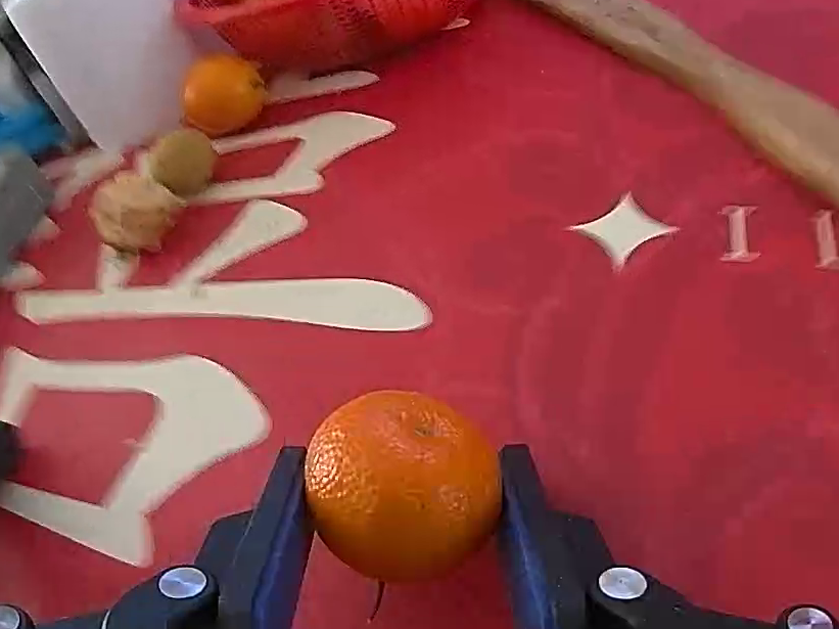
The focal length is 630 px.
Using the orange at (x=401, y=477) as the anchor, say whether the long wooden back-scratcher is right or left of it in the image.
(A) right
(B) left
A

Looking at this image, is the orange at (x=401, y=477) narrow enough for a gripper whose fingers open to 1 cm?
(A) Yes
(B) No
B

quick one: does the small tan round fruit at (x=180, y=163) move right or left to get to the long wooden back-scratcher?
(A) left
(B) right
B

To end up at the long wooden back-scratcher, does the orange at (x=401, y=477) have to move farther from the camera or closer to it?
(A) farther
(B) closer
A

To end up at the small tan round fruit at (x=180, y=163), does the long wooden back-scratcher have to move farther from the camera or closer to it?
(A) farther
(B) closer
A

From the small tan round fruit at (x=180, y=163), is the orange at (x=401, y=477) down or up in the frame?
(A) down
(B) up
A

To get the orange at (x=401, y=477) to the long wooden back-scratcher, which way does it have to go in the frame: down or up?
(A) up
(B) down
A

